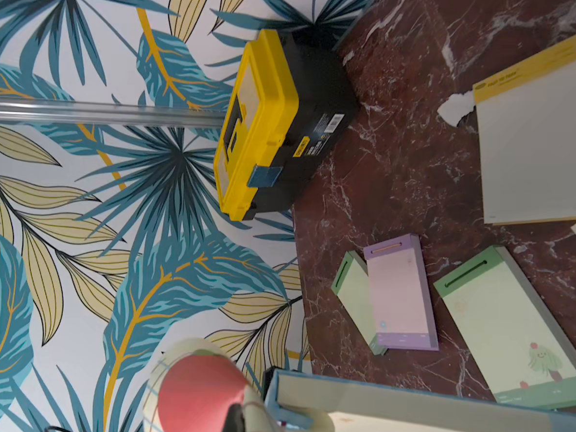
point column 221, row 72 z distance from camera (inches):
27.9
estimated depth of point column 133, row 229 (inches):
28.3
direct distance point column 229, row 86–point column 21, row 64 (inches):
16.4
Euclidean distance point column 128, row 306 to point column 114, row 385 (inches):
6.1
